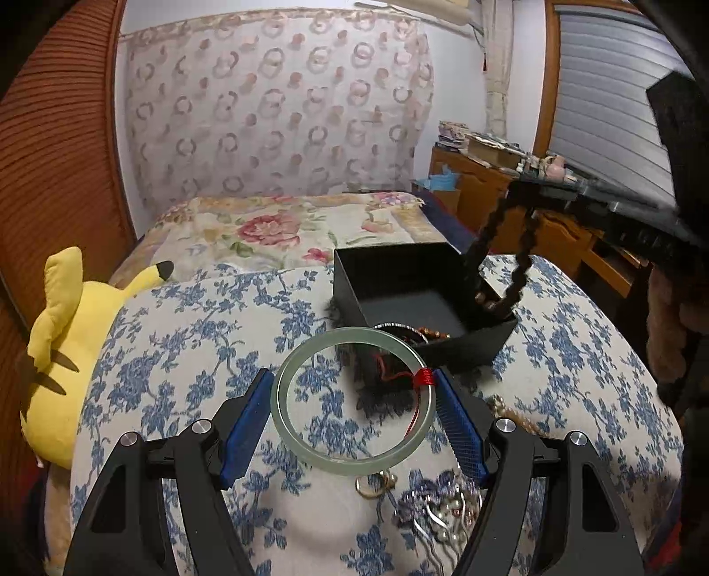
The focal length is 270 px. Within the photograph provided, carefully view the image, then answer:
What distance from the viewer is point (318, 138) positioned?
173.7cm

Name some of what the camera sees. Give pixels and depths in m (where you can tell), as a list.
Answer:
- jade bangle (352, 400)
- black box (390, 284): 0.292 m
- dark bead bracelet (501, 266)

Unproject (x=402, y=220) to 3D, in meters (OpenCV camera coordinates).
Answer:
(0.217, -0.360, 1.167)

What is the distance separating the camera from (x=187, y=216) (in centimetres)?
101.6

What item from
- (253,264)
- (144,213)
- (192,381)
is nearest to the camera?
(192,381)

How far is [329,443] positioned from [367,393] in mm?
51

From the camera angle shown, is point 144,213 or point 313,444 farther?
point 144,213

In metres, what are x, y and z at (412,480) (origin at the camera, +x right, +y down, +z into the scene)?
(0.039, 0.121, 0.152)

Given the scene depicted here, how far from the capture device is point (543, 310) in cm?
30.1

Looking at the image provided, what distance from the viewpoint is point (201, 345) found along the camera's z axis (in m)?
0.226

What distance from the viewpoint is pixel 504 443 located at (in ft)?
0.212

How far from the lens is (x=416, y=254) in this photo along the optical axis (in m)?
0.281

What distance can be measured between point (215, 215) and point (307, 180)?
1030 mm

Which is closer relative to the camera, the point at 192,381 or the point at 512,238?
the point at 192,381

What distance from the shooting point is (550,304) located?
12.31 inches

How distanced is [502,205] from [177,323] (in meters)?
0.306

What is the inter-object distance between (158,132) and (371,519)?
2273mm

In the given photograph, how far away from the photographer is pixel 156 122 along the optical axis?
1231mm
